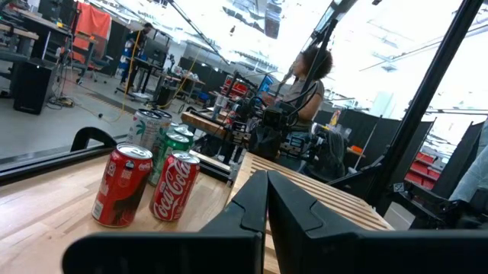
Give the depth of the green can at (181, 130) relative to the camera.
Options: 609 mm | 957 mm
609 mm
Longest side of the red can at (130, 164) — how long?
Options: 95 mm | 134 mm | 67 mm | 47 mm
134 mm
